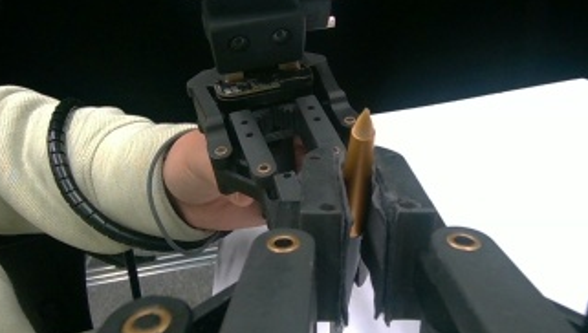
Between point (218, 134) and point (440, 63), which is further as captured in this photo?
point (440, 63)

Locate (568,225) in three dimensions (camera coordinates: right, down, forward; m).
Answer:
(0.202, 0.044, 0.282)

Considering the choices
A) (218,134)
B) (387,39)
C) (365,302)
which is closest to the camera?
(218,134)

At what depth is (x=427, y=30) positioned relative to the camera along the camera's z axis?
39.28 inches

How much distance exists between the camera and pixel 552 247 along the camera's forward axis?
10.45 inches

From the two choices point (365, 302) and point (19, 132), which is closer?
point (365, 302)

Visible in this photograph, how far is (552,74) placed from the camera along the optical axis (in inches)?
43.48

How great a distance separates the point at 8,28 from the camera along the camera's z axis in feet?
3.256

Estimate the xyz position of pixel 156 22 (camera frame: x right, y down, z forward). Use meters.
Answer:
(-0.341, -0.359, 0.999)

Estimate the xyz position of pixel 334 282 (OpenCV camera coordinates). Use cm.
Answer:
(0.8, 2.3, 8.0)

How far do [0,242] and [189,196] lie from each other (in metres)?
0.269

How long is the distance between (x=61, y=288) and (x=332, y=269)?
1.520 feet

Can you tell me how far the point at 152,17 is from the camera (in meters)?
0.992

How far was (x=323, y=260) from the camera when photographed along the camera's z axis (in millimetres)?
78

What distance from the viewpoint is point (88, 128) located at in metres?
0.371

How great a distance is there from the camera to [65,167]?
1.189 ft

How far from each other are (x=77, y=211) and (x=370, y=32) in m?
0.827

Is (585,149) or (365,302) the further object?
(585,149)

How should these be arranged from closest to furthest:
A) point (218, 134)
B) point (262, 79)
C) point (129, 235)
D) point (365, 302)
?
point (218, 134)
point (262, 79)
point (365, 302)
point (129, 235)

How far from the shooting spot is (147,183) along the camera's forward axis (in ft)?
1.006

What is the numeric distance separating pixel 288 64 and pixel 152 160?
15.6 centimetres

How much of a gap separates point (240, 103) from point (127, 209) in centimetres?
20.6

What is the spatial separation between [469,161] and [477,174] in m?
0.025
